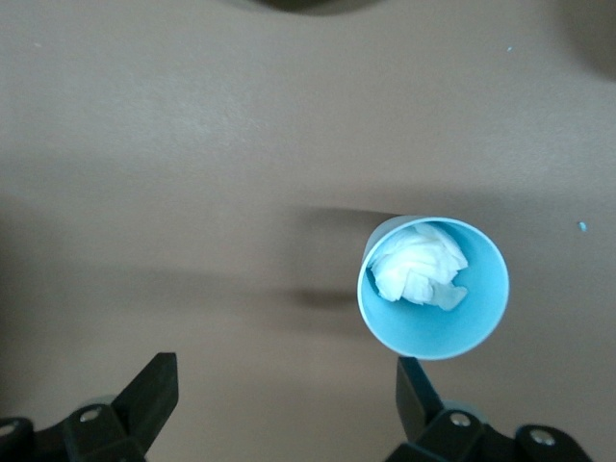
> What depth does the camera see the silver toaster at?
not in the image
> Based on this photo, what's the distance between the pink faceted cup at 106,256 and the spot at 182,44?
no pink faceted cup in view
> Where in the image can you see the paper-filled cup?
433,290
